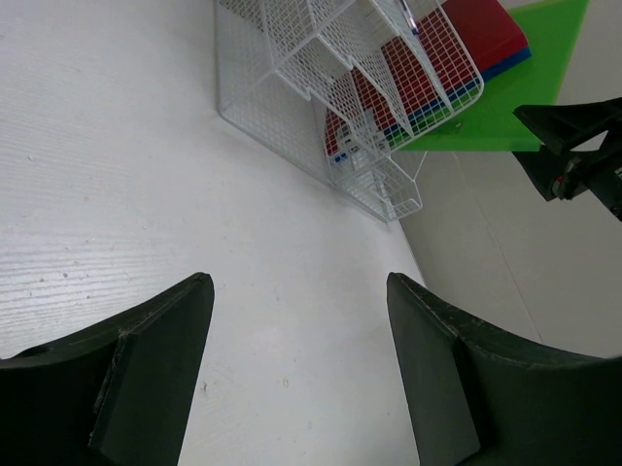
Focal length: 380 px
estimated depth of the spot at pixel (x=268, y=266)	402 mm
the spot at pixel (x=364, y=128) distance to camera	576 mm
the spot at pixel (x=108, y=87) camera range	332 mm
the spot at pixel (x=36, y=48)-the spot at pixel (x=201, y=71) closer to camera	the spot at pixel (x=36, y=48)
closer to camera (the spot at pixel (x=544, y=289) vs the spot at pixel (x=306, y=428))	the spot at pixel (x=306, y=428)
